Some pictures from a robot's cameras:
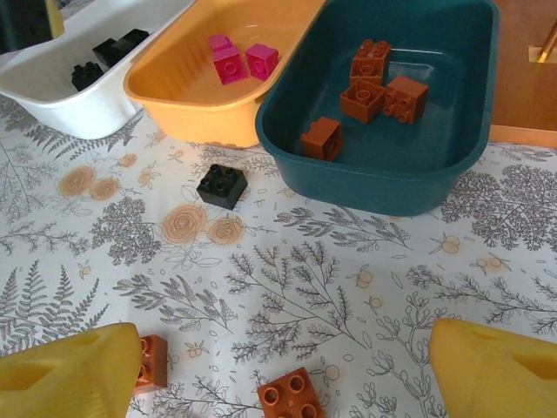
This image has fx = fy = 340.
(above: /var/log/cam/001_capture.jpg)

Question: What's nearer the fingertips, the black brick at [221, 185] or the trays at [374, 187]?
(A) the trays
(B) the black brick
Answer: (A)

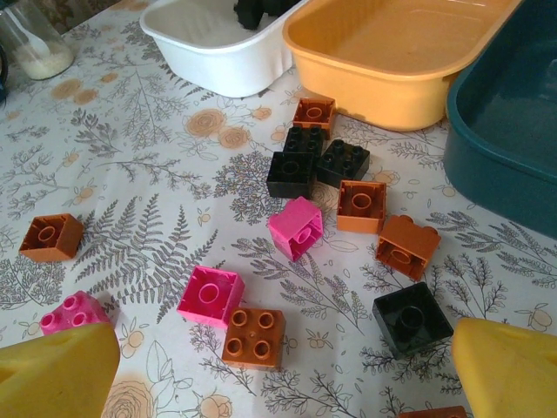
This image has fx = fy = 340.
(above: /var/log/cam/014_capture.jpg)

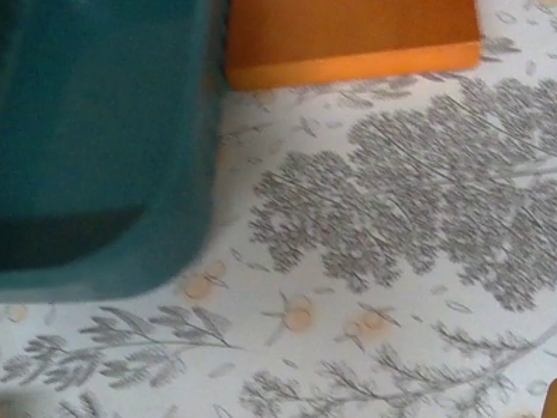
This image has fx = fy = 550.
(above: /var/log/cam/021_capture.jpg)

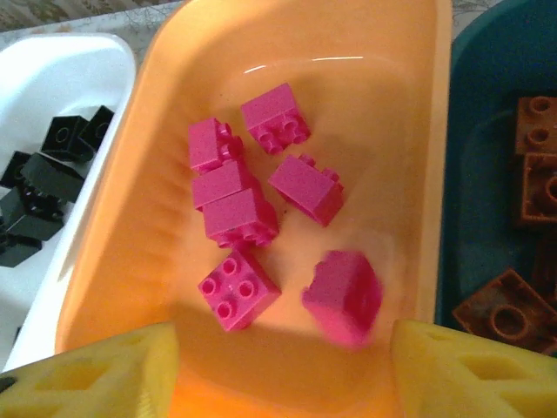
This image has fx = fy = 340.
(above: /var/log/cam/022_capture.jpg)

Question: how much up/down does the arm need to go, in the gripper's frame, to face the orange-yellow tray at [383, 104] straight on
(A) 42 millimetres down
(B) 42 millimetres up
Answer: (B)

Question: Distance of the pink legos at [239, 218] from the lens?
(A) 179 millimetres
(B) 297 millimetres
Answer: (A)

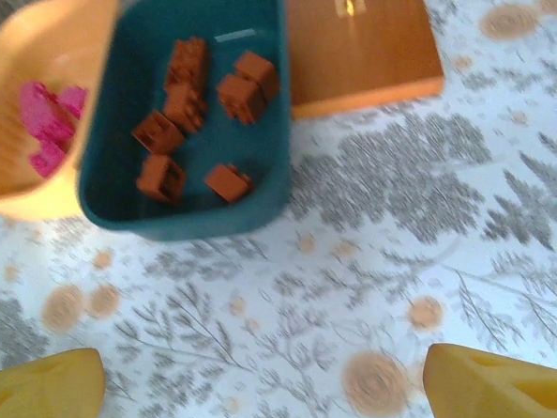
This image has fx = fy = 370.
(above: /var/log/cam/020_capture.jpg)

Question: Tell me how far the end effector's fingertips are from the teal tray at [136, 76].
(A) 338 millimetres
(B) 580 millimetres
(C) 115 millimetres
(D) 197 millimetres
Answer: (A)

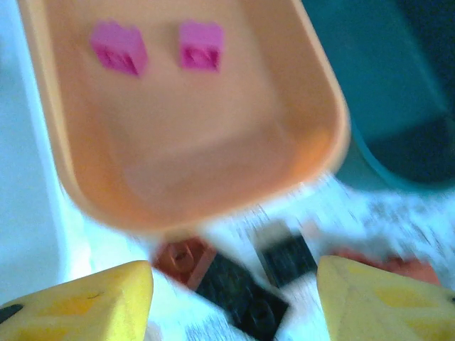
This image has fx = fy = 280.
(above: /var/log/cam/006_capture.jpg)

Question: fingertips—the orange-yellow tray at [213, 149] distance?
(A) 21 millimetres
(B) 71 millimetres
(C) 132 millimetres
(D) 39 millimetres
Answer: (C)

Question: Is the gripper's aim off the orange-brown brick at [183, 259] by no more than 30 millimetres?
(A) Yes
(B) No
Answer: (B)

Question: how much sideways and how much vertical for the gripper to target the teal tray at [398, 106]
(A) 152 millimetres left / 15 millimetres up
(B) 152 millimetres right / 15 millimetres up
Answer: (B)

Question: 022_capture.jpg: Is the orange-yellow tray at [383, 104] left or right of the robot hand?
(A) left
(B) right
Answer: (B)

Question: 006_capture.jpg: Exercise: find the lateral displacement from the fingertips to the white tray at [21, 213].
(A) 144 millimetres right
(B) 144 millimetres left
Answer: (B)

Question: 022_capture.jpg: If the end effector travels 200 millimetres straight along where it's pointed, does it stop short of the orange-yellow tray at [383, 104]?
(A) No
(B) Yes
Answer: (A)

